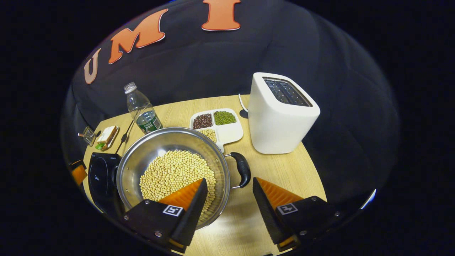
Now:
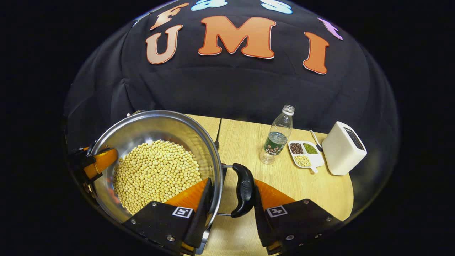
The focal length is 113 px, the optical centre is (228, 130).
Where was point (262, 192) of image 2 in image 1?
on the gripper
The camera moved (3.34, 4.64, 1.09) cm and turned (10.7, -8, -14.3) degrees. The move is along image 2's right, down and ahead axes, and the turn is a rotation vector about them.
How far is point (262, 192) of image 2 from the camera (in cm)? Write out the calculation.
Match in image 1: it moves with the camera, so can't triangulate
Depth ≈ 9.5 cm
